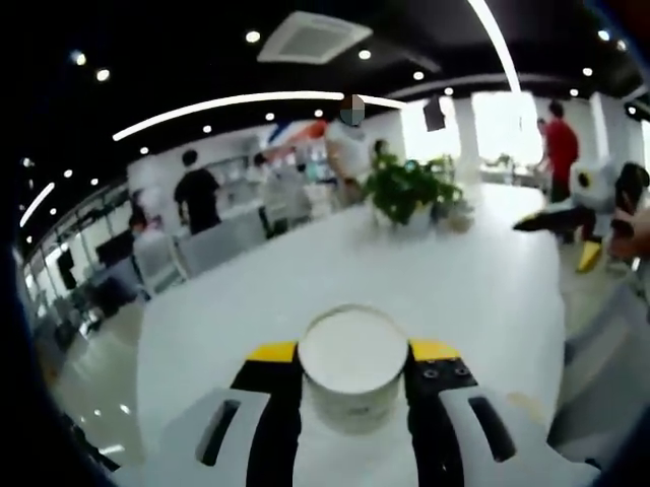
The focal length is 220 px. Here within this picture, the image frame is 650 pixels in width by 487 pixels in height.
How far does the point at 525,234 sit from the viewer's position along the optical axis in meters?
0.636

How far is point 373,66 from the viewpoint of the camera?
9.917ft

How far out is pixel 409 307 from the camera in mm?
461

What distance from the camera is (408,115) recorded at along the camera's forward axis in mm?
4875

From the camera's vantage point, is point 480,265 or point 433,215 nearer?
point 480,265

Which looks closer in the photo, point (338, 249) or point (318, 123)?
point (338, 249)

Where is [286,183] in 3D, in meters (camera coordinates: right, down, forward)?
(-0.724, -0.799, 2.438)

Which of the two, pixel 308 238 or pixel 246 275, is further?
pixel 308 238

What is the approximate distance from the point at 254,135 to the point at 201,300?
5.008 metres

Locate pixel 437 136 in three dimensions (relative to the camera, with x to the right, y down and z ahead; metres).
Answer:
(2.289, -2.890, 4.634)

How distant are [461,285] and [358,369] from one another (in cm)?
49.6

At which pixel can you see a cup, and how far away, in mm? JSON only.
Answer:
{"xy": [353, 370], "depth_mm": 81}

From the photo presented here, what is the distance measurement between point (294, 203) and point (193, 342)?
206.3 cm

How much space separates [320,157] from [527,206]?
5.228 meters

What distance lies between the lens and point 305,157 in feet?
16.872

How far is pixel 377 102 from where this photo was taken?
15.136 feet

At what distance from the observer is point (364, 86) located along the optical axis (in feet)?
12.898

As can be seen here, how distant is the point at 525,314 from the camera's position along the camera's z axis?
333 mm
